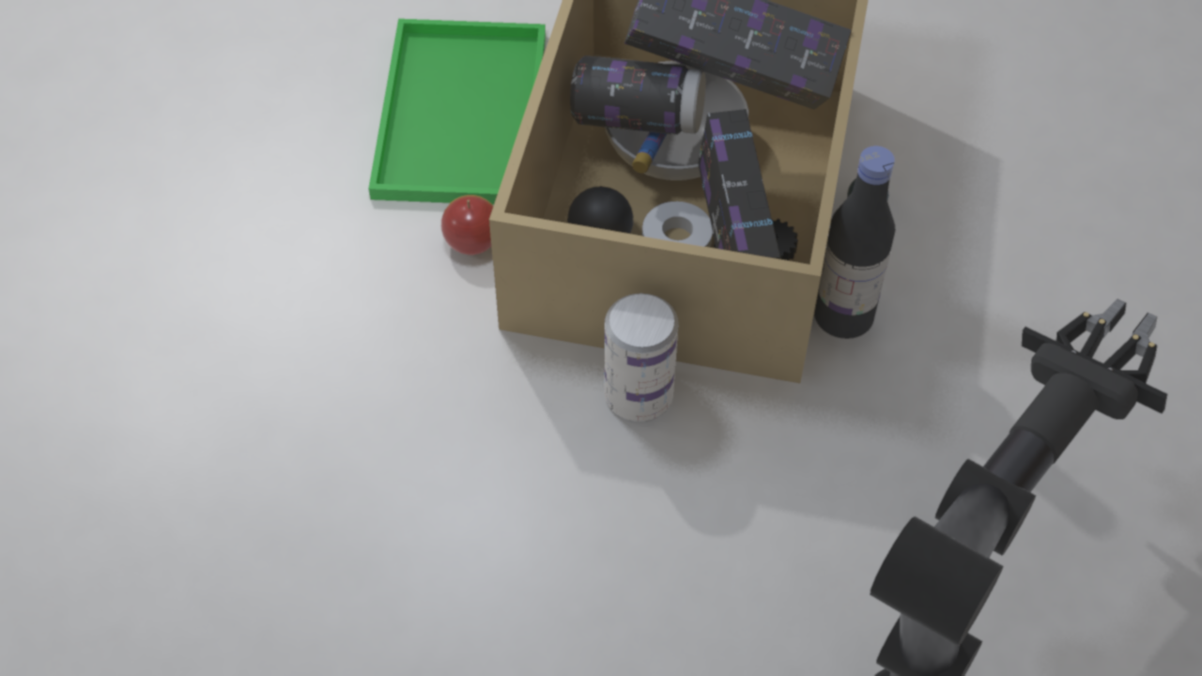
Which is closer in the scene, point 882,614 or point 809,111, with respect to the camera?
point 882,614

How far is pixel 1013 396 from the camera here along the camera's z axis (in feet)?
5.071

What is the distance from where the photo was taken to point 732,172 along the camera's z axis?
5.008ft

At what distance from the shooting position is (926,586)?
0.967 meters

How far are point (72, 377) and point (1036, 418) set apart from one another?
898mm

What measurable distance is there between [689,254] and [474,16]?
0.555m

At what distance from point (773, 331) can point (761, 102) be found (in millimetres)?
368

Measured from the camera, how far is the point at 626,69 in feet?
5.304

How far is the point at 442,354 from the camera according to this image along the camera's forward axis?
5.158ft

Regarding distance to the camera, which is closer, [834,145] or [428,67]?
[834,145]

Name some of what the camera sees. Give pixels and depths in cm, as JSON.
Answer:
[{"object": "can", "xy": [639, 357], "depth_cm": 143.6}, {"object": "box", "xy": [735, 186], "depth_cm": 152.0}]

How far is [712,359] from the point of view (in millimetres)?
1552

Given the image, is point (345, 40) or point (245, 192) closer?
point (245, 192)

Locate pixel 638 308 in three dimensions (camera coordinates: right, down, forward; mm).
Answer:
(33, -27, 1454)

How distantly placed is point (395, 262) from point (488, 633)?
1.389 ft

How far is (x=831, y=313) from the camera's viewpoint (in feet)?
5.119

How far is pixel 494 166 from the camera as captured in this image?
1.708m

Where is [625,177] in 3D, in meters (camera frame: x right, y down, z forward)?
(0.026, -0.169, 1.700)
